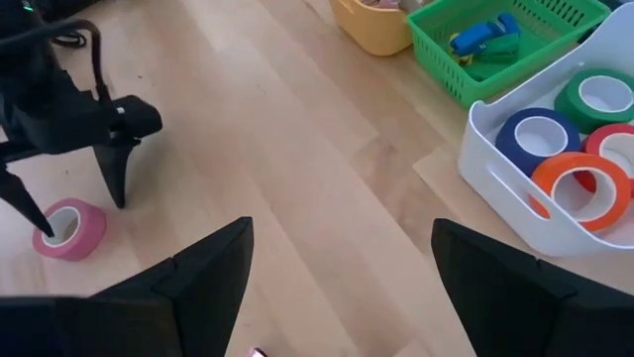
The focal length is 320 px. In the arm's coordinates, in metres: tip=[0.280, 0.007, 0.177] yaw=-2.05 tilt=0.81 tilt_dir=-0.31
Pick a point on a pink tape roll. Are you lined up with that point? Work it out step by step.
Pink tape roll: at (75, 218)
Where the gripper would land if lowered vertically: (366, 290)
Gap right in the picture ~ -0.308 m
Gap up in the picture ~ 0.076 m
Picture right, in the arm's axes = (cos(yaw), sin(yaw)) = (cos(-2.05), sin(-2.05)) = (-0.461, -0.887)
Picture up, in the arm's axes = (-sin(yaw), cos(yaw)) = (0.887, -0.461)
Move = gap right * picture right + gap up * picture up = -0.308 * (-0.461, -0.887) + 0.076 * (0.887, -0.461) = (0.209, 0.238) m
New position = tip + move = (0.280, 0.007) + (0.209, 0.238) = (0.489, 0.245) m
Distance to move = sqrt(0.209**2 + 0.238**2) = 0.317 m
Lined up (within 0.02 m)? 0.317 >= 0.02, so no
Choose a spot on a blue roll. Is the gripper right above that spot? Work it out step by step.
Blue roll: at (538, 134)
Where the gripper would land if lowered vertically: (366, 290)
Gap right in the picture ~ 0.167 m
Gap up in the picture ~ 0.131 m
Picture right, in the arm's axes = (cos(yaw), sin(yaw)) = (cos(-2.05), sin(-2.05)) = (-0.461, -0.887)
Picture up, in the arm's axes = (-sin(yaw), cos(yaw)) = (0.887, -0.461)
Move = gap right * picture right + gap up * picture up = 0.167 * (-0.461, -0.887) + 0.131 * (0.887, -0.461) = (0.039, -0.209) m
New position = tip + move = (0.280, 0.007) + (0.039, -0.209) = (0.319, -0.202) m
Distance to move = sqrt(0.039**2 + (-0.209)**2) = 0.213 m
Lined up (within 0.02 m)? 0.213 >= 0.02, so no
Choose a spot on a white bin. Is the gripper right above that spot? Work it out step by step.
White bin: at (556, 236)
Where the gripper would land if lowered vertically: (366, 290)
Gap right in the picture ~ 0.140 m
Gap up in the picture ~ 0.029 m
Picture right, in the arm's axes = (cos(yaw), sin(yaw)) = (cos(-2.05), sin(-2.05)) = (-0.461, -0.887)
Picture up, in the arm's axes = (-sin(yaw), cos(yaw)) = (0.887, -0.461)
Move = gap right * picture right + gap up * picture up = 0.140 * (-0.461, -0.887) + 0.029 * (0.887, -0.461) = (-0.039, -0.138) m
New position = tip + move = (0.280, 0.007) + (-0.039, -0.138) = (0.241, -0.131) m
Distance to move = sqrt((-0.039)**2 + (-0.138)**2) = 0.143 m
Lined up (within 0.02 m)? 0.143 >= 0.02, so no
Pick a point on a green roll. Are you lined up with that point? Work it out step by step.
Green roll: at (595, 98)
Where the gripper would land if lowered vertically: (366, 290)
Gap right in the picture ~ 0.228 m
Gap up in the picture ~ 0.167 m
Picture right, in the arm's axes = (cos(yaw), sin(yaw)) = (cos(-2.05), sin(-2.05)) = (-0.461, -0.887)
Picture up, in the arm's axes = (-sin(yaw), cos(yaw)) = (0.887, -0.461)
Move = gap right * picture right + gap up * picture up = 0.228 * (-0.461, -0.887) + 0.167 * (0.887, -0.461) = (0.043, -0.279) m
New position = tip + move = (0.280, 0.007) + (0.043, -0.279) = (0.323, -0.272) m
Distance to move = sqrt(0.043**2 + (-0.279)**2) = 0.282 m
Lined up (within 0.02 m)? 0.282 >= 0.02, so no
